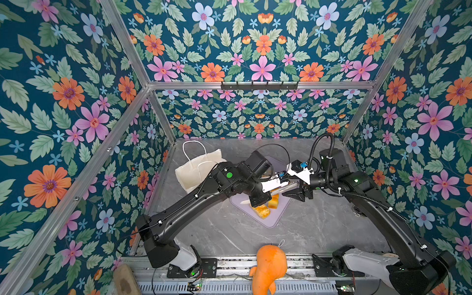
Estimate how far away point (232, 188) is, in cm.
44.5
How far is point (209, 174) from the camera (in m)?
0.46
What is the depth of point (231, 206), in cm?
93.5
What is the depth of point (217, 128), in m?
1.21
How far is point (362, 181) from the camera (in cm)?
49.4
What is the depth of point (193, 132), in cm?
123.0
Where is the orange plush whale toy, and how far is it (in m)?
(272, 265), 0.687 m
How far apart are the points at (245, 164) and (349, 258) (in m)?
0.49
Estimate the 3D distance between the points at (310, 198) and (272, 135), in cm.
69.9
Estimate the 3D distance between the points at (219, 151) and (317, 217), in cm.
58.3
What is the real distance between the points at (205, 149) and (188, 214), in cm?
38.9
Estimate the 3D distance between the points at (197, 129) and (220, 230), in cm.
67.0
